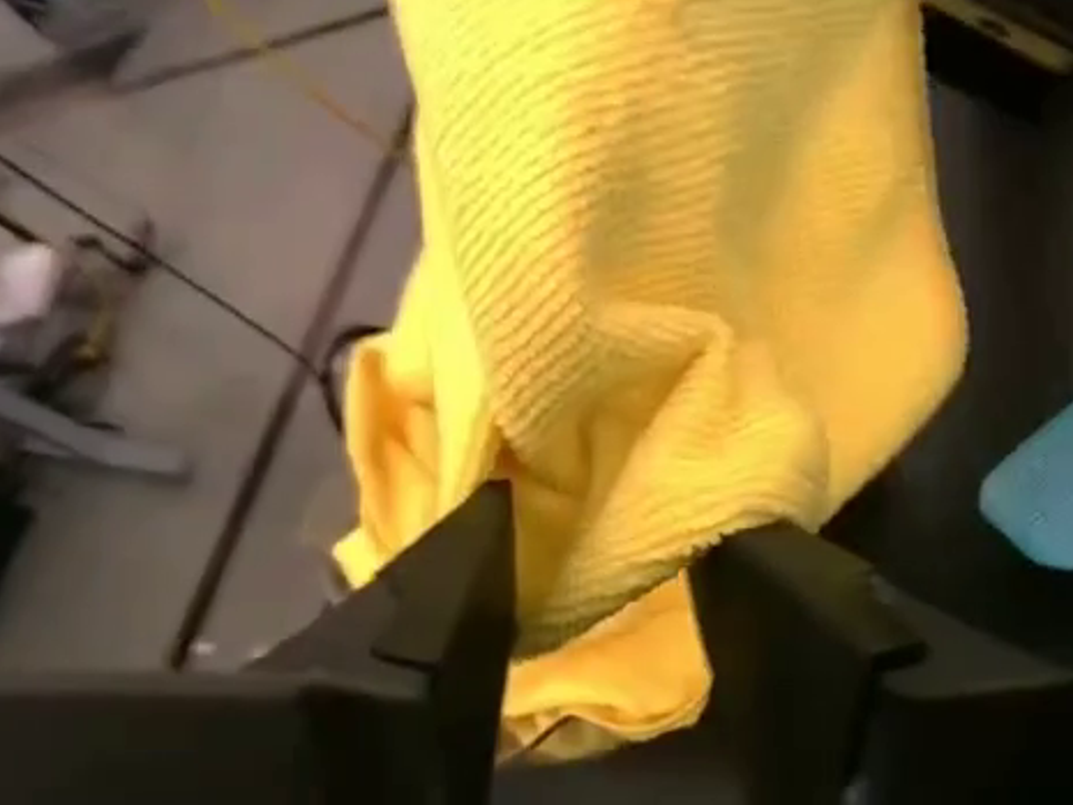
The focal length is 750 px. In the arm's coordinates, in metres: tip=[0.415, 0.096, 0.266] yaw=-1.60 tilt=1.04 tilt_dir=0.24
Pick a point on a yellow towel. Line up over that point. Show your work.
Yellow towel: at (605, 580)
Where the gripper would land: (606, 527)
Gap right in the image ≈ 0.001 m
Gap up in the image ≈ -0.010 m
Image right, in the arm's axes = (cos(yaw), sin(yaw)) = (cos(-1.60), sin(-1.60)) = (-0.029, -1.000)
Image up, in the arm's axes = (-sin(yaw), cos(yaw)) = (1.000, -0.029)
Move = gap right × image right + gap up × image up = 0.001 × (-0.029, -1.000) + (-0.010) × (1.000, -0.029) = (-0.010, -0.001) m
Goal = tip + move = (0.415, 0.096) + (-0.010, -0.001) = (0.405, 0.095) m
Length of the move = √((-0.010)² + (-0.001)²) = 0.010 m
Lined up before the move (within 0.02 m)? 0.010 < 0.02, so yes
